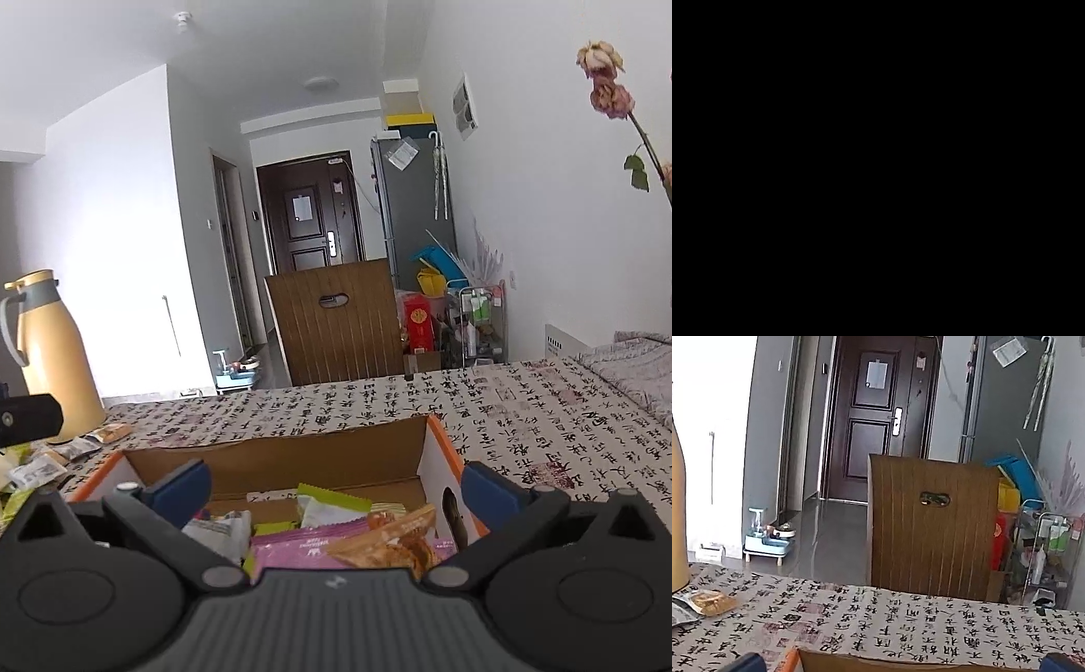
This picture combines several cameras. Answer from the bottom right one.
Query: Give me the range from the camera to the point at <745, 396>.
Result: 2.648 m
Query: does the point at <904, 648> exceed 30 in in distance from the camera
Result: no
